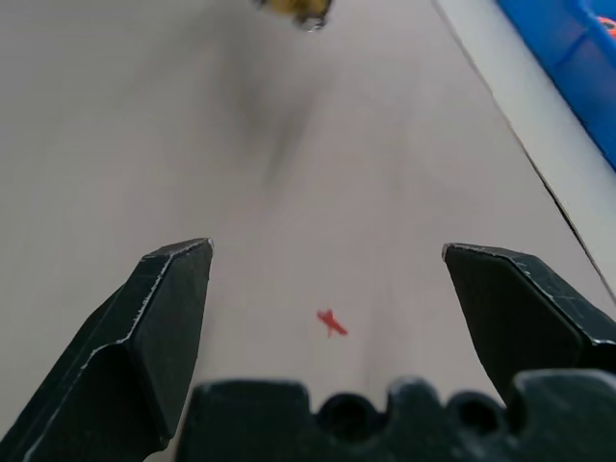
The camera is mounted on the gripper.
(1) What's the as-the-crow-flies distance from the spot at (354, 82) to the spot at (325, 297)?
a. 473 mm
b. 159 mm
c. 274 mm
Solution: b
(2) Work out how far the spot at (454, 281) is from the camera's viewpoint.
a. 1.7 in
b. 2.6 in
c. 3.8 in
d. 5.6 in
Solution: c
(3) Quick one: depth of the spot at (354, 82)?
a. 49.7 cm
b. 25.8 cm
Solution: b
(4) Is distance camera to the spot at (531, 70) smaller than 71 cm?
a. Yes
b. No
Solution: a
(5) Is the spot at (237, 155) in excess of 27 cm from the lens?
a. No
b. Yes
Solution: a
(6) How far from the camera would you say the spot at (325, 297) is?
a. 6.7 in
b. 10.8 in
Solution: a
